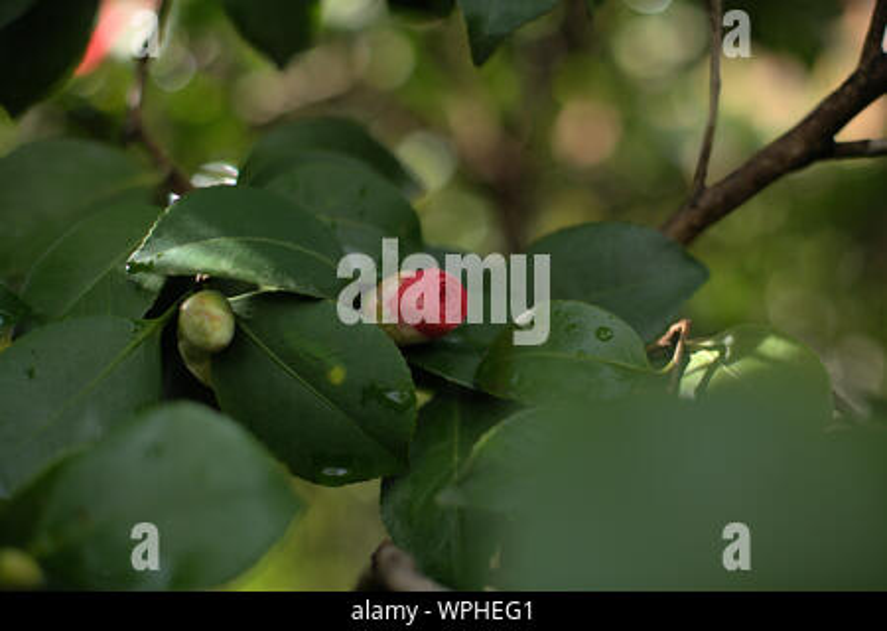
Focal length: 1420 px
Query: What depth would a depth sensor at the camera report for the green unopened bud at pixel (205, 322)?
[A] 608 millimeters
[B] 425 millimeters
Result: B
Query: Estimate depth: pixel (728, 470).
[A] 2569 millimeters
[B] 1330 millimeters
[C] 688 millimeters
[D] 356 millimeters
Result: D
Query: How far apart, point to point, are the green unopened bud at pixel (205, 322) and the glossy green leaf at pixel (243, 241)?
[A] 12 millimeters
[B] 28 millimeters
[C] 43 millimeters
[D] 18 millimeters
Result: B
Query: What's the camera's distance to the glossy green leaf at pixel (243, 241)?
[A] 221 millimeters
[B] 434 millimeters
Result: B
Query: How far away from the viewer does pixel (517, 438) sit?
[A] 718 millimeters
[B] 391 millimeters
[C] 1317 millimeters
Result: B
